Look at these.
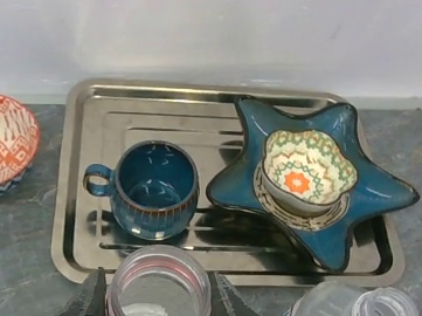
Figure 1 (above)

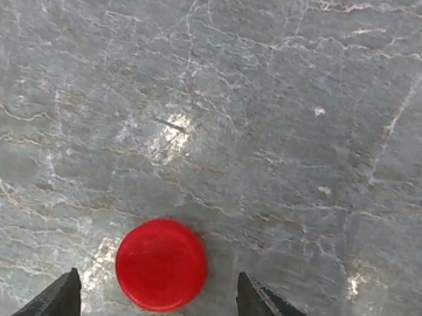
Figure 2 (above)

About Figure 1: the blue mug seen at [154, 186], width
8.5cm.
